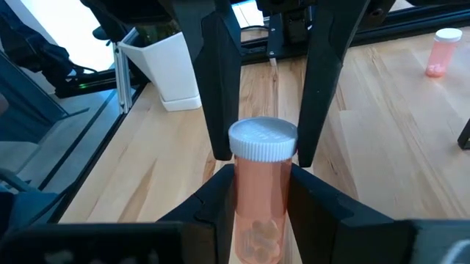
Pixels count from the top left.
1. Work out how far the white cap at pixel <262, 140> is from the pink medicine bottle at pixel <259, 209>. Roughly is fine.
0.03 meters
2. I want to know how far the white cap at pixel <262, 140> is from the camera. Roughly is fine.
0.09 meters
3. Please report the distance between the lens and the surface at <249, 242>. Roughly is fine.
0.10 meters
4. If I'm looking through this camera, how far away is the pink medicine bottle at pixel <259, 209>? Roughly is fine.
0.09 meters
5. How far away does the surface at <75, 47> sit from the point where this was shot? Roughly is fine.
2.40 meters
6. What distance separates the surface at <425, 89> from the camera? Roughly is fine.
0.34 meters
